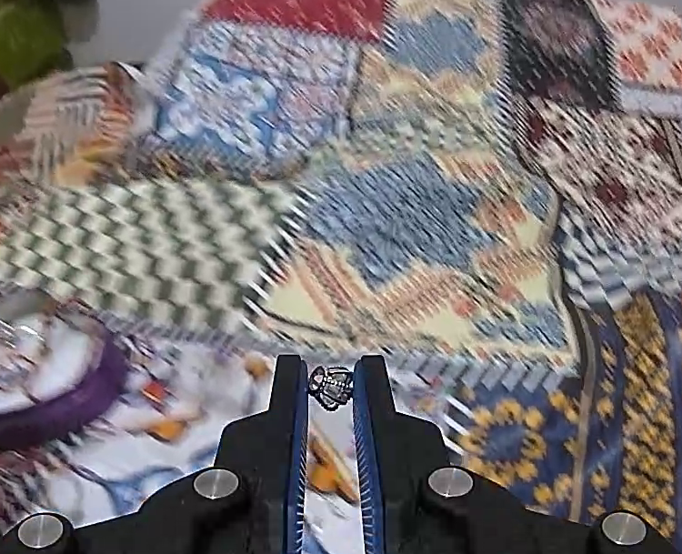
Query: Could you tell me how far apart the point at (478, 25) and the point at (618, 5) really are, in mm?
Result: Best guess: 234 mm.
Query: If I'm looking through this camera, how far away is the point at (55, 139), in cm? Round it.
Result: Around 92 cm.
